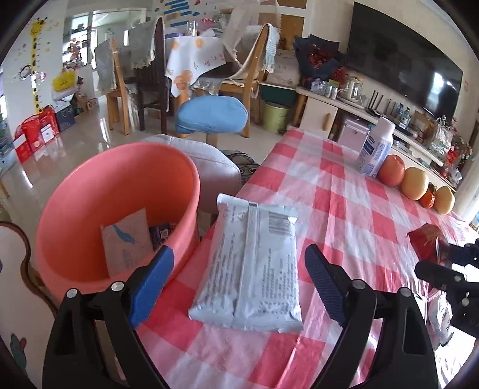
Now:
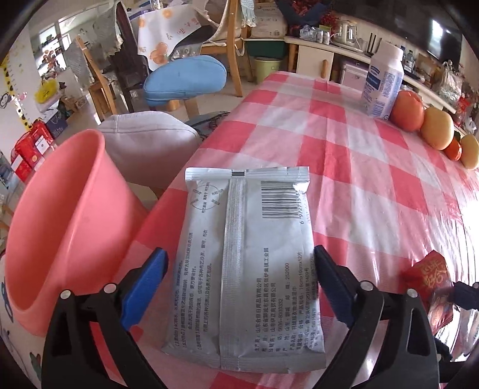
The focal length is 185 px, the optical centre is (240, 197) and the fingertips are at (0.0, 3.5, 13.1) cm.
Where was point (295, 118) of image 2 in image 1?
[311, 172]
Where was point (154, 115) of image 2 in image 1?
[208, 148]
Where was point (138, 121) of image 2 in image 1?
[193, 149]
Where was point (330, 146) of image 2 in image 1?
[333, 195]
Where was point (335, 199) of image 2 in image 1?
[335, 228]
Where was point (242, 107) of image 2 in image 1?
[274, 157]
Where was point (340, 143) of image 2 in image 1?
[340, 193]
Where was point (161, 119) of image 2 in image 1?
[214, 153]
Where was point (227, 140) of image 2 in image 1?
[267, 181]
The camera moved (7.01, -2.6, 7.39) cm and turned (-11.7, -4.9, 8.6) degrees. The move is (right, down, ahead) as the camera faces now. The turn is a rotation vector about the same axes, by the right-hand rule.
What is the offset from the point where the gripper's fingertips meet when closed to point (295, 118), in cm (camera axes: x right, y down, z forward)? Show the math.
In image 1: (311, 172)
Lens distortion: noticeable, but triangulation still works here
Corrected for the turn = (311, 172) rotated by (11.7, 4.9, -8.6) degrees = (327, 117)
Shift in x = 327 - 295 = 32 px
Pixels from centre = 327 - 240 = 87 px
Depth = (focal length · move right - pixels from centre · move ahead) / shift = (185 · 7.01 - 87 · 7.39) / 32 = (1296.85 - 642.93) / 32 = 653.92 / 32 = 20.4 cm
Right of the camera ≈ 6.7 cm
Down from the camera ≈ -9.7 cm
Offset = (right, down, depth) - fingertips = (6.7, -9.7, 20.4) - (0.0, 3.5, 13.1) = (6.7, -13.2, 7.3) cm
Between the fingers? no
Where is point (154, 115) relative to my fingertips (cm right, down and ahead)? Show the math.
In image 1: (208, 148)
Lens distortion: too large to triangulate
Depth ≈ 21.9 cm
Right of the camera ≈ -12.1 cm
Down from the camera ≈ -11.5 cm
Offset = (right, down, depth) - fingertips = (-12.1, -11.5, 21.9) - (0.0, 3.5, 13.1) = (-12.1, -15.0, 8.8) cm
Between the fingers? no
